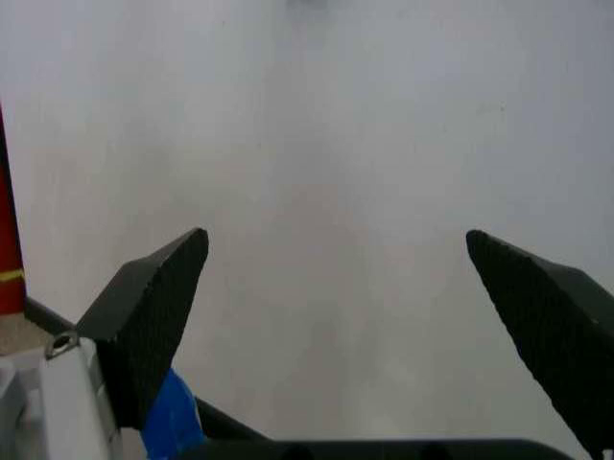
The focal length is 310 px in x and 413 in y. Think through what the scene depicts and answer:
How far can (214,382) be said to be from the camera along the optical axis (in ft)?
1.921

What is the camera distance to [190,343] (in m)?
0.596

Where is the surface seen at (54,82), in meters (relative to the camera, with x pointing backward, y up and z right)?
(-0.650, 0.231, -0.522)

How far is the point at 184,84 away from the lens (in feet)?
1.665

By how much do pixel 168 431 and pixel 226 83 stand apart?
0.359m

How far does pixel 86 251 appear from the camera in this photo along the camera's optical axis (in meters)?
0.695

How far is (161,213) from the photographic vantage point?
1.884ft

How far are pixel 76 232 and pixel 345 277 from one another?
2.071ft

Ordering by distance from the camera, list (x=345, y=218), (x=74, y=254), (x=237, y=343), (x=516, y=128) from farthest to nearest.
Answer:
(x=74, y=254) → (x=237, y=343) → (x=345, y=218) → (x=516, y=128)

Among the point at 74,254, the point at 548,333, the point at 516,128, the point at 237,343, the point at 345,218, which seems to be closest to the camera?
the point at 548,333

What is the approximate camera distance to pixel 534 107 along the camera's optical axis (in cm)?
32.0

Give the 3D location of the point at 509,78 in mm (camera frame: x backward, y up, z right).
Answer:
(-325, 120, 216)

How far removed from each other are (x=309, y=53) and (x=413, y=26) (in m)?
0.130

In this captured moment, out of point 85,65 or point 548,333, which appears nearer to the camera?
point 548,333

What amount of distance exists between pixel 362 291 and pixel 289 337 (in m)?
0.138

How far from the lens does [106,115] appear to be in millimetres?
599

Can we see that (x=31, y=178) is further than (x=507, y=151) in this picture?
Yes

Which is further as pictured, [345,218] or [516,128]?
[345,218]

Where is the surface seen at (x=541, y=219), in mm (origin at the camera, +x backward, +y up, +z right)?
(-333, 8, 255)

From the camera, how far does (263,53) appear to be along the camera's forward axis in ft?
1.443

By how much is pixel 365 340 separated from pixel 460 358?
121 mm

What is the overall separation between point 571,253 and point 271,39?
0.405m

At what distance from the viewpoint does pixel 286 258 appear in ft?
1.562
